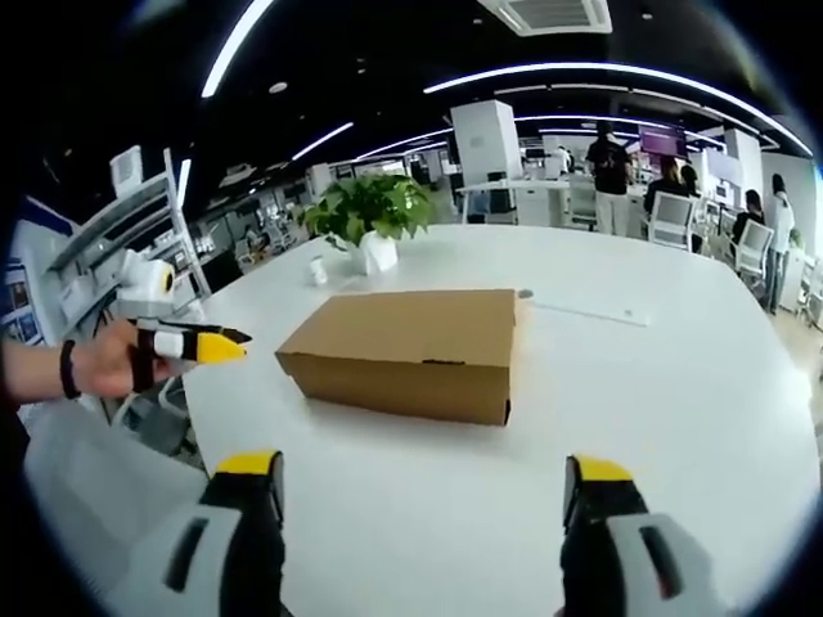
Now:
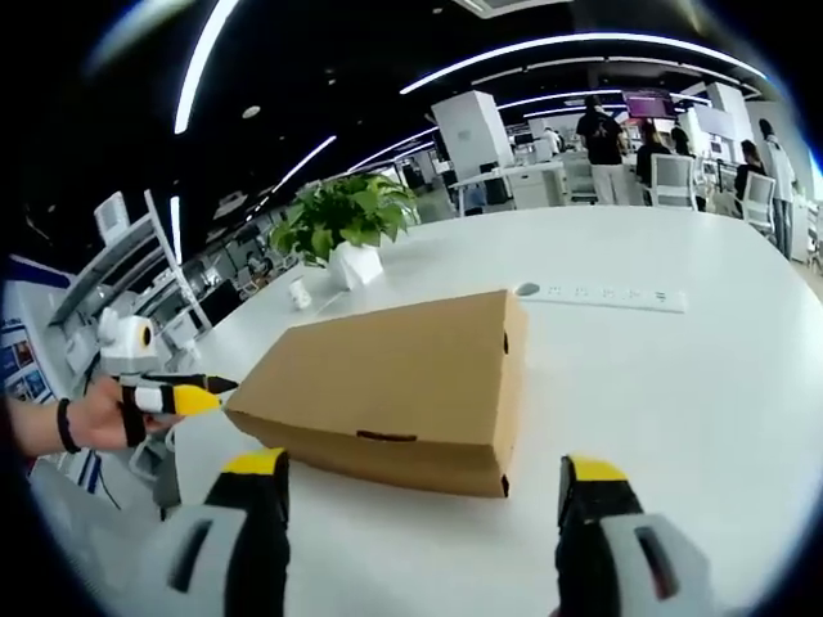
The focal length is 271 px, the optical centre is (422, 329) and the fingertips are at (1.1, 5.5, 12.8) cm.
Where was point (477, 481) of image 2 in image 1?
[483, 405]
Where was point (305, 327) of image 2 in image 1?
[347, 296]
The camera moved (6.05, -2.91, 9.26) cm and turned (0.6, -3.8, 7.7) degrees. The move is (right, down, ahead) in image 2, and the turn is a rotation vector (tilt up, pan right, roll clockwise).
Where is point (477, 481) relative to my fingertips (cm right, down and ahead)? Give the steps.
In image 1: (483, 405)
Lens distortion: too large to triangulate
Depth by eye ≈ 15.4 cm
Right of the camera ≈ 3.5 cm
Down from the camera ≈ 9.8 cm
Offset = (right, down, depth) - fingertips = (3.5, 9.8, 15.4) - (1.1, 5.5, 12.8) = (2.4, 4.3, 2.6) cm
Would closing now pinch that exact spot? no
